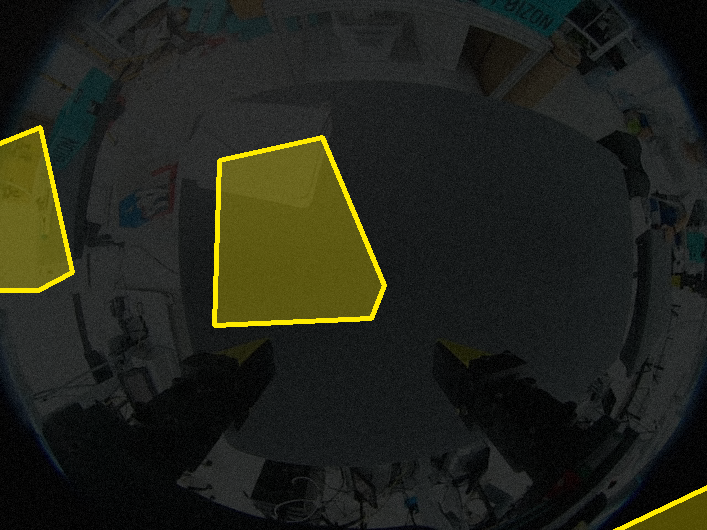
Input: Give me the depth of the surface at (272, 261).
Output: 12.4 inches
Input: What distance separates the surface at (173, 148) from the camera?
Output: 38.8 inches
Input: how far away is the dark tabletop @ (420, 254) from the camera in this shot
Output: 12.4 inches
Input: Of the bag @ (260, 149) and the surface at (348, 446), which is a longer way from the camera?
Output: the surface at (348, 446)
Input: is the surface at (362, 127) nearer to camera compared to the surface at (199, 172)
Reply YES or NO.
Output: NO
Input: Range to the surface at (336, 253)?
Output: 12.4 inches
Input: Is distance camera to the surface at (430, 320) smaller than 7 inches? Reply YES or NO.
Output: NO
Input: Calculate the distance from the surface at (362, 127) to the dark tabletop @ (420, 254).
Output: 8.1 inches
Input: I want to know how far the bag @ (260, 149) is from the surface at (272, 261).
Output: 6.0 inches
